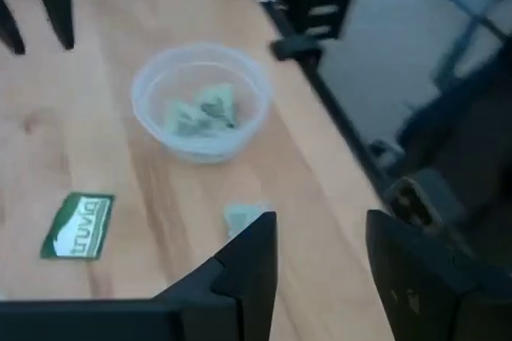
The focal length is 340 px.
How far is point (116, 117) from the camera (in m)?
0.308
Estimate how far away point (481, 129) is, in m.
0.649
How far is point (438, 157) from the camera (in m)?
0.672
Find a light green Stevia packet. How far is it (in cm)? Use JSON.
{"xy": [75, 238], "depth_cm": 24.6}
